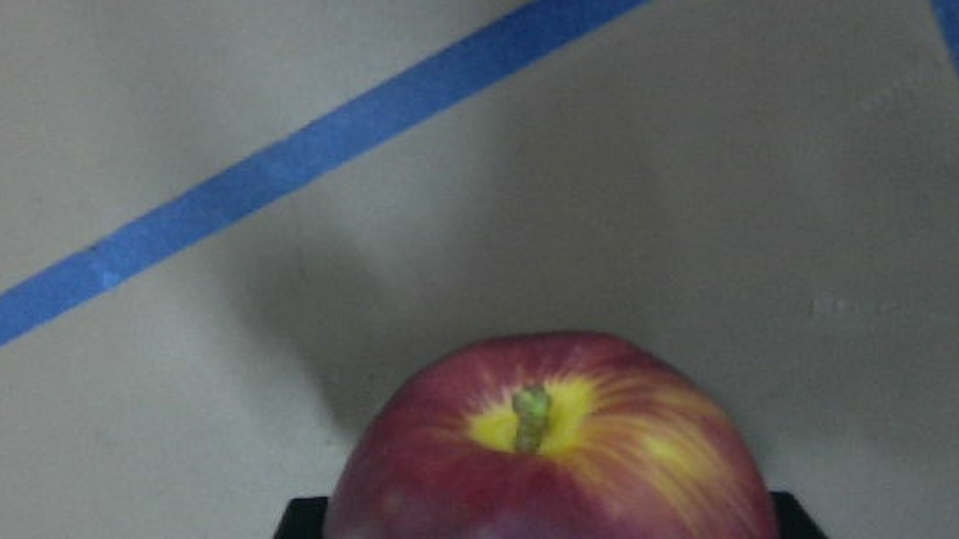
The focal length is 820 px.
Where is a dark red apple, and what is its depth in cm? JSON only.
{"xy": [549, 494], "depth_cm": 12.5}
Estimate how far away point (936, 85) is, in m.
0.150
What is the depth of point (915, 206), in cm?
15.6
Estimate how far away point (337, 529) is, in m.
0.134
